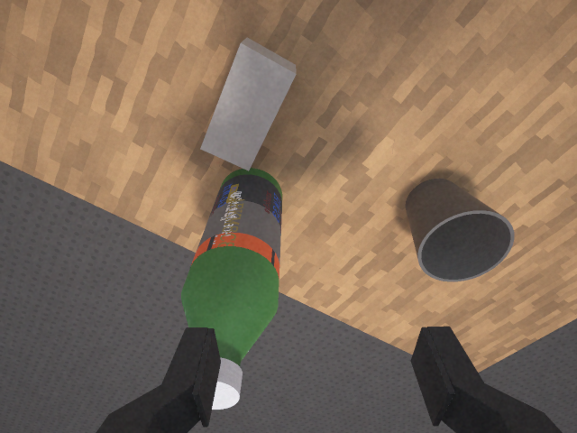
nearer the camera? the block at pixel (248, 104) or the bottle at pixel (236, 272) the bottle
Please compute the straight-line distance between the cup at pixel (458, 237) and the bottle at pixel (236, 272). 0.244 m
What is the depth value of the spot at pixel (211, 160)? 0.323 m
